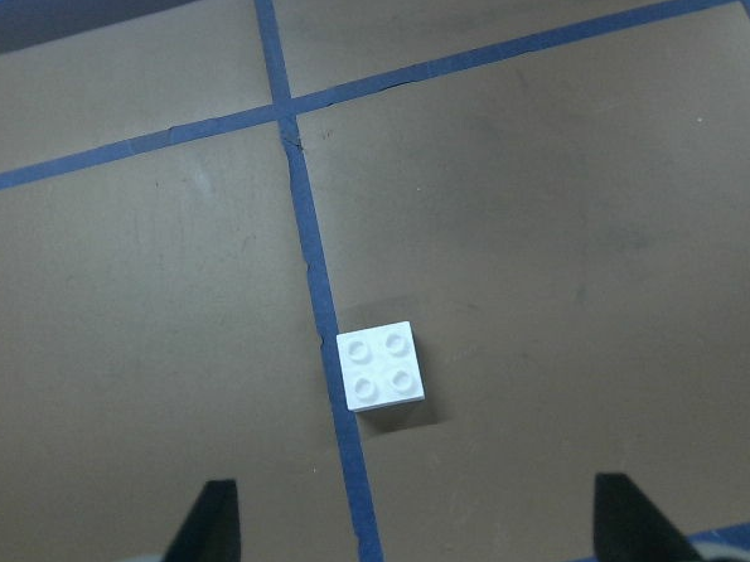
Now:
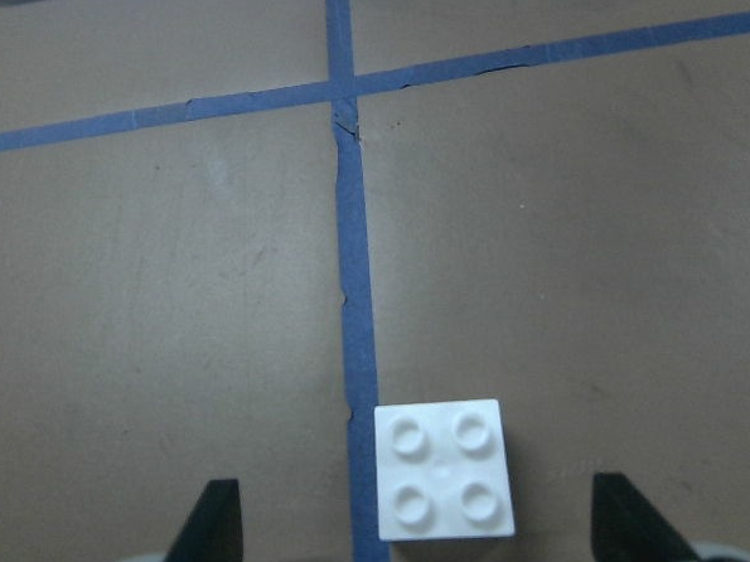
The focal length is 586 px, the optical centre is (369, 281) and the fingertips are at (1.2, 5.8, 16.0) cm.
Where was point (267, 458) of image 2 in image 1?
[272, 375]
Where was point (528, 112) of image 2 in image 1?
[418, 118]
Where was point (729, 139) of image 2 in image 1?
[551, 128]
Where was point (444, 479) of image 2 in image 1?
[381, 371]
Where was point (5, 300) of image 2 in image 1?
[66, 294]
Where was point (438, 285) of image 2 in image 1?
[368, 250]
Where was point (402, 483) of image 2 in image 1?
[358, 377]
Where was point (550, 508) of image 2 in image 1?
[448, 379]
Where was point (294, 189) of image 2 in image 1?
[261, 192]
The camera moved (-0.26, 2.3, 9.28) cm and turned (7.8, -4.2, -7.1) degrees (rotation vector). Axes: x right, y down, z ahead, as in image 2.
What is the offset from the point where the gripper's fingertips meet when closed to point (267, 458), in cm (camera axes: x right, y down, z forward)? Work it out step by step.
Same point in image 1: (272, 375)
Lens distortion: small
Corrected for the turn = (272, 375) rotated by (-7.8, 4.2, 7.1) degrees = (297, 447)
Disparity in x = 297 - 267 = 30 px
Pixels from centre = 297 - 369 = -72 px
Depth = (focal length × move right - pixels from centre × move ahead) / disparity = (586 × (-0.26) - (-72) × 9.28) / 30 = (-152.36 - (-668.16)) / 30 = 515.8 / 30 = 17.2 cm
Right of the camera = (x - centre x) × depth / focal length = (267 - 369) × 17.2 / 586 = -3.0 cm
Down from the camera = (y - centre y) × depth / focal length = (458 - 281) × 17.2 / 586 = 5.2 cm
Offset = (right, down, depth) - fingertips = (-3.0, 5.2, 17.2) - (1.2, 5.8, 16.0) = (-4.2, -0.6, 1.2) cm
Between the fingers? maybe
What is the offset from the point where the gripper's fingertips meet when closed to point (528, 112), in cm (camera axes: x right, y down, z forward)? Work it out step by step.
Same point in image 1: (418, 118)
Lens distortion: small
Corrected for the turn = (418, 118) rotated by (-7.8, 4.2, 7.1) degrees = (474, 210)
Disparity in y = 210 - 112 = 98 px
Pixels from centre = 210 - 281 = -71 px
Depth = (focal length × move down - pixels from centre × move ahead) / disparity = (586 × 2.3 - (-71) × 9.28) / 98 = (1347.8 - (-658.88)) / 98 = 2006.68 / 98 = 20.5 cm
Right of the camera = (x - centre x) × depth / focal length = (528 - 369) × 20.5 / 586 = 5.6 cm
Down from the camera = (y - centre y) × depth / focal length = (112 - 281) × 20.5 / 586 = -5.9 cm
Offset = (right, down, depth) - fingertips = (5.6, -5.9, 20.5) - (1.2, 5.8, 16.0) = (4.4, -11.7, 4.5) cm
Between the fingers? no
